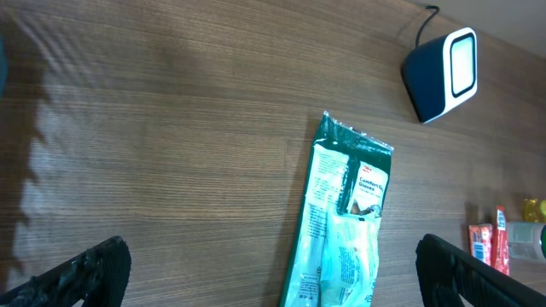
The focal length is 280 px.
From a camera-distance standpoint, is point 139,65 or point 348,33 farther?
point 348,33

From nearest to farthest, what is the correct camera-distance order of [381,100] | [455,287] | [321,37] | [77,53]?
[455,287]
[77,53]
[321,37]
[381,100]

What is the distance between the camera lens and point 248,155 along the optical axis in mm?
328

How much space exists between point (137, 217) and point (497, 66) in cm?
74.0

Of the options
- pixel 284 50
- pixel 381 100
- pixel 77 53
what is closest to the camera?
pixel 77 53

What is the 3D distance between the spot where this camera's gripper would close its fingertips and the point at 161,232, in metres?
0.22

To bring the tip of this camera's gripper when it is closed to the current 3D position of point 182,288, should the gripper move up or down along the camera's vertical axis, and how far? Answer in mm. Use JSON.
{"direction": "down", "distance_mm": 102}

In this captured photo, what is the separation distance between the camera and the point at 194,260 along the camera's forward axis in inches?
11.30

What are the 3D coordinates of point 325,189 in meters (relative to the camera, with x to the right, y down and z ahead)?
(0.064, 0.044, 0.348)

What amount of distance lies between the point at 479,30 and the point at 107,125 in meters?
0.71

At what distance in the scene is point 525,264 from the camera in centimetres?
52.4

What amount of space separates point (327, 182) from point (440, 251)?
10.69 inches

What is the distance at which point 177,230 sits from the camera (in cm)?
28.5

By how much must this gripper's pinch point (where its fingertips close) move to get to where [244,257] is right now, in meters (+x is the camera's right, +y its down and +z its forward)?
(-0.033, 0.082, 0.213)

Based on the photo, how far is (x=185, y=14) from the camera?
1.054 ft

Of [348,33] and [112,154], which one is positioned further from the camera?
[348,33]

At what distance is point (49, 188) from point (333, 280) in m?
0.30

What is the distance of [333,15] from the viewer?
0.42 metres

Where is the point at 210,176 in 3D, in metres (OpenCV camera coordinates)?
(-0.071, 0.024, 0.306)

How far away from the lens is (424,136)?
18.15 inches

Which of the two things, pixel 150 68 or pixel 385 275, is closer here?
pixel 150 68

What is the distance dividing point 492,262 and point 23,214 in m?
0.63

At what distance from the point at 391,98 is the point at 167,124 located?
0.34m

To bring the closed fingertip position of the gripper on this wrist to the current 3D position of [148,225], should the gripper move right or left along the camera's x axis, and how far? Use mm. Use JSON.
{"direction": "left", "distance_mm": 125}

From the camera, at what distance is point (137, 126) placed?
283 millimetres

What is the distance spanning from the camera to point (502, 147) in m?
0.55

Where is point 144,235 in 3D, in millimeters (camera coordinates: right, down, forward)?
(-128, 80, 272)
